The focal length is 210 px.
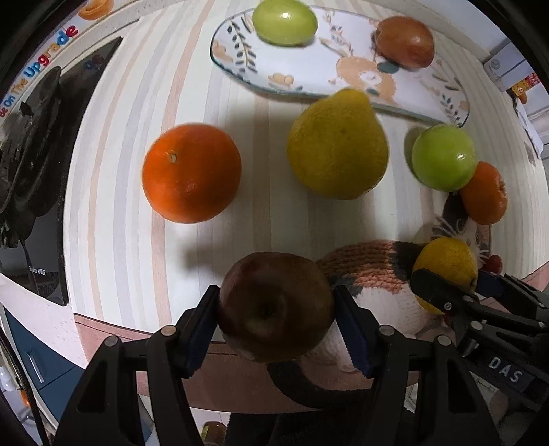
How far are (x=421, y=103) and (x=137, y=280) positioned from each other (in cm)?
30.4

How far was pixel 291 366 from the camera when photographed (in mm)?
139

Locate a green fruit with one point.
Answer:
[283,21]

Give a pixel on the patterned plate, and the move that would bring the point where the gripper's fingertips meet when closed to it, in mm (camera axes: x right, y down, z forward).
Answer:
(309, 75), offset (28, -168, 10)

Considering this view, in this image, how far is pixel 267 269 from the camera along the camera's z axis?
84 millimetres

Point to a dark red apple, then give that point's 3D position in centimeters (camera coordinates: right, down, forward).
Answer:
[274,308], at (-0.1, 2.9, 7.8)

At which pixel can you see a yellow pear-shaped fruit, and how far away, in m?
[338, 147], 0.093 m

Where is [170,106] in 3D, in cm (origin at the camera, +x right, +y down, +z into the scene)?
(-9.5, -11.4, 14.6)

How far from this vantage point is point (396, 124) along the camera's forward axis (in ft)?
0.486

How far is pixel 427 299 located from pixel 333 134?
10.3cm

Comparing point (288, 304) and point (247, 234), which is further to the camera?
point (247, 234)

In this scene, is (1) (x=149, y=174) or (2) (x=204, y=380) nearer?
(1) (x=149, y=174)

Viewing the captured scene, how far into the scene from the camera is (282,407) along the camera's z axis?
0.137 m

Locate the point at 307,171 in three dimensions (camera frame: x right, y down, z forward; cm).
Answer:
(1.7, -3.3, 10.8)

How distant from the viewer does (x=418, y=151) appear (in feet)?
0.377

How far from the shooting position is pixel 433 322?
14.0 centimetres

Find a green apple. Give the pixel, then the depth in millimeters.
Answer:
(444, 156), 98 millimeters

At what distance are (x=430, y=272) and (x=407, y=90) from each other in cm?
17.5

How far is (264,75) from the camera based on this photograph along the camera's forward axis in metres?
0.137

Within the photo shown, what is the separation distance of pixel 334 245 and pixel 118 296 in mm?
184

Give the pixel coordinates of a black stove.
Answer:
(34, 155)

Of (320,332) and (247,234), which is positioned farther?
(247,234)

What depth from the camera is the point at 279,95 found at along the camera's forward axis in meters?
0.147
